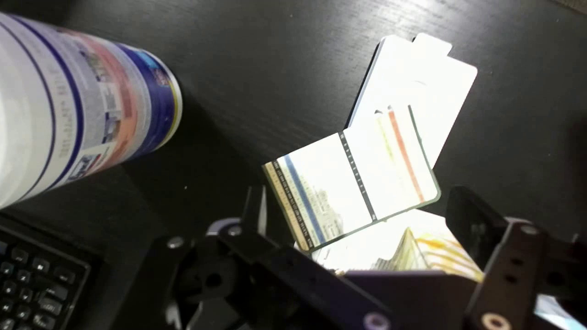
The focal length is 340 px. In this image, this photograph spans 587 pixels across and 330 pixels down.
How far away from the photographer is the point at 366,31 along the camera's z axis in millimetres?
326

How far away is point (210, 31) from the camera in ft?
1.091

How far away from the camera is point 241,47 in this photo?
0.334 m

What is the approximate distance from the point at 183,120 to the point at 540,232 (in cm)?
31.8

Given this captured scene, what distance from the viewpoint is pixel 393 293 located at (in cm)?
8.9

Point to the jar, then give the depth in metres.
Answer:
(91, 105), 0.196 metres

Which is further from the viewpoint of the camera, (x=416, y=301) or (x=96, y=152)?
(x=96, y=152)

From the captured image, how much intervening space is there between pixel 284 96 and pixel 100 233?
0.260 metres

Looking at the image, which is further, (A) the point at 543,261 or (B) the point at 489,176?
(B) the point at 489,176

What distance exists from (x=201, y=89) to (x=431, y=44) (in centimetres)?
23.0

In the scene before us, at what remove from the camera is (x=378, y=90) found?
0.324m

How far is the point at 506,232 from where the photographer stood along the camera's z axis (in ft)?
0.393

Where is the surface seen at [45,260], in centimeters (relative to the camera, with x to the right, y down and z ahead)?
(-26.3, 10.0, 35.4)

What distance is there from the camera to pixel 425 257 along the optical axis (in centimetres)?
30.6

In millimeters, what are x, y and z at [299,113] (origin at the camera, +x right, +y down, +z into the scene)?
(3, -54, 345)

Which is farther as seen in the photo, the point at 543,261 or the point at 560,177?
the point at 560,177

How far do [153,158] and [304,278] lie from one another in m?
0.319

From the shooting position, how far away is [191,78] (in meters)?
0.342

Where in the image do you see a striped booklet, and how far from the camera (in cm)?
[352,188], 33.8 cm
